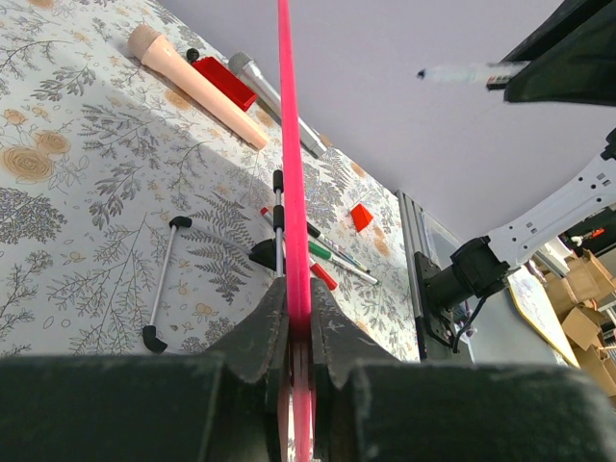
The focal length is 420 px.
> How far does the camera sit from the spot at pixel x=99, y=198? Reply in plain English.
Looks like 39.1 cm.
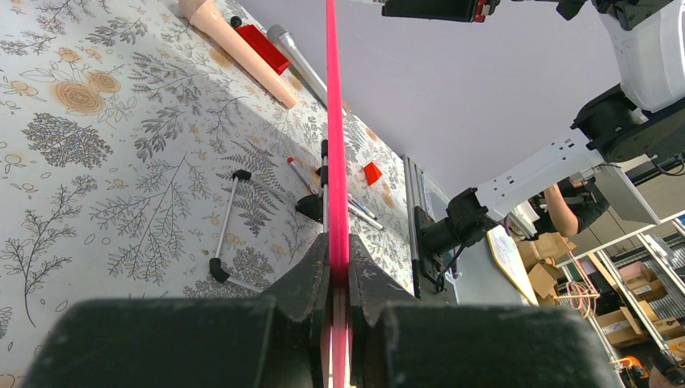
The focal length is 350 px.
> How far does the camera sit from the spot at pixel x=18, y=31? Reply in plain English.
Looks like 33.1 cm.
